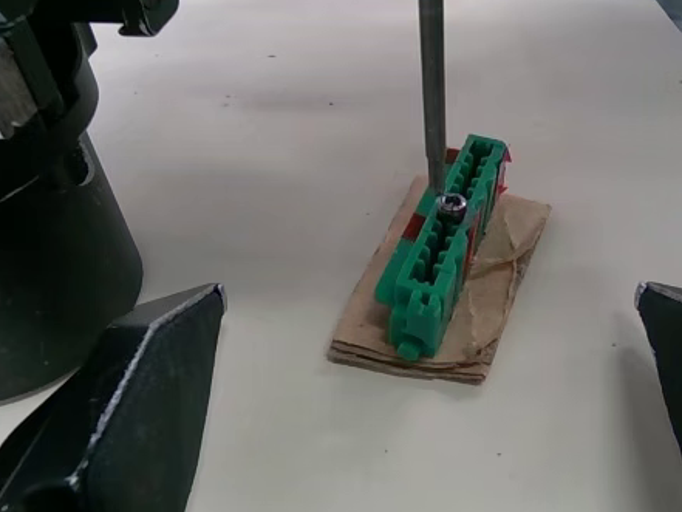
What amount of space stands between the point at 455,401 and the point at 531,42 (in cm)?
13.2

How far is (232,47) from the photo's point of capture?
194mm

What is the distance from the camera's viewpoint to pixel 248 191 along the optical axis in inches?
5.51

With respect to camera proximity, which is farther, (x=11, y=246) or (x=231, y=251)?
(x=231, y=251)

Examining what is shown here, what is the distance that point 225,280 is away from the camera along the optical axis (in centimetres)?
12.0

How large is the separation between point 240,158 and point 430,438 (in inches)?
3.37

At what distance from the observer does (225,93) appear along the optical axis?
17.3 centimetres

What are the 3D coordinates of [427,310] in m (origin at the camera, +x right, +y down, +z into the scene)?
(0.014, 0.008, 0.097)

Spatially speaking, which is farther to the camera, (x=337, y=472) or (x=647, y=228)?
(x=647, y=228)

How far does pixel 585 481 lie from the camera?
86 millimetres

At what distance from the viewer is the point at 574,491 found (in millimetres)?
85

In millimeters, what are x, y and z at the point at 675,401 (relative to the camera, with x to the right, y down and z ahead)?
(49, 21, 85)

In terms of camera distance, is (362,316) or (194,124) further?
(194,124)

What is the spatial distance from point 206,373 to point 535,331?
56 mm

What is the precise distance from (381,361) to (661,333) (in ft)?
0.147

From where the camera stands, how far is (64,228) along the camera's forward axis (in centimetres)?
9.6

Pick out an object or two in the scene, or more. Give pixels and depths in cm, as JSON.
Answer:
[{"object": "small green block", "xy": [435, 248], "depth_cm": 10.8}]

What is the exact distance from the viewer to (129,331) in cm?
7.6
